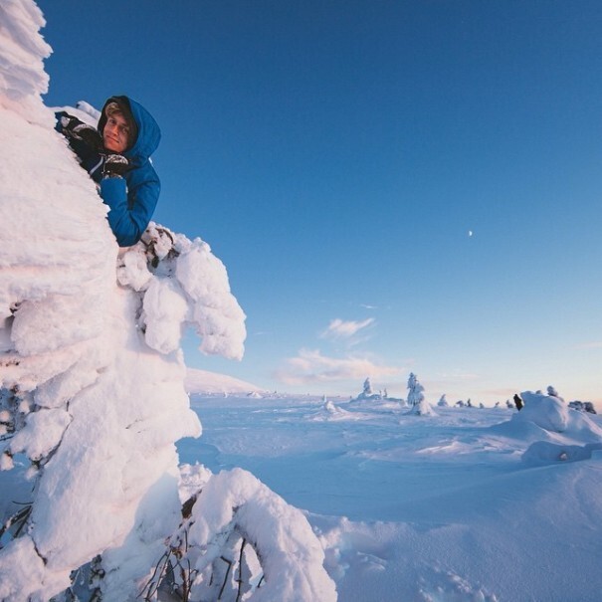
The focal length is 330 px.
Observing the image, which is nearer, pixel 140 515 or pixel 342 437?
pixel 140 515

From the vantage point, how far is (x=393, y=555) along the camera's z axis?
246 cm

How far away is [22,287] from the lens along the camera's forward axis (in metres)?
1.09

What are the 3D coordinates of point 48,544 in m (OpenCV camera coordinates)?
(-1.00, 0.96, 1.28)

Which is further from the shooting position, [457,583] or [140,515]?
[457,583]

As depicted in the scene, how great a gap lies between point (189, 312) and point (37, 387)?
756mm

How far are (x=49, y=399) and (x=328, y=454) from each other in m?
9.41

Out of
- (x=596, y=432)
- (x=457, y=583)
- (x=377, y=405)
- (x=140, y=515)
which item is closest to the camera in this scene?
(x=140, y=515)

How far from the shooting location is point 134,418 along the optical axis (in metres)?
1.64

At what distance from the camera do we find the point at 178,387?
1.98m

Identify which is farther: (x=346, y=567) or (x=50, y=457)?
(x=346, y=567)

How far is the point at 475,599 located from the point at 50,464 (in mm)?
2472

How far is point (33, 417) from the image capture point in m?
1.44

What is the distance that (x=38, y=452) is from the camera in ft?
4.56

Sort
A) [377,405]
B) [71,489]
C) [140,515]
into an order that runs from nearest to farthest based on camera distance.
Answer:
[71,489] → [140,515] → [377,405]

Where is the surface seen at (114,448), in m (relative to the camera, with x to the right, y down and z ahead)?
(-0.86, 0.68, 1.51)

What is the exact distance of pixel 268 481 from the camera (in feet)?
22.4

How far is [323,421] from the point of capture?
18.7 metres

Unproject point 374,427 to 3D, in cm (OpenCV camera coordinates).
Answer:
(359, 617, 1591)

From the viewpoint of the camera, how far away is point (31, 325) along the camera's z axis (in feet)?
4.00

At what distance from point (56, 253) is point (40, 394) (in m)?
0.74

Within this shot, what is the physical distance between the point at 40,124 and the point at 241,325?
129 centimetres

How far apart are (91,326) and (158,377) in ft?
1.77
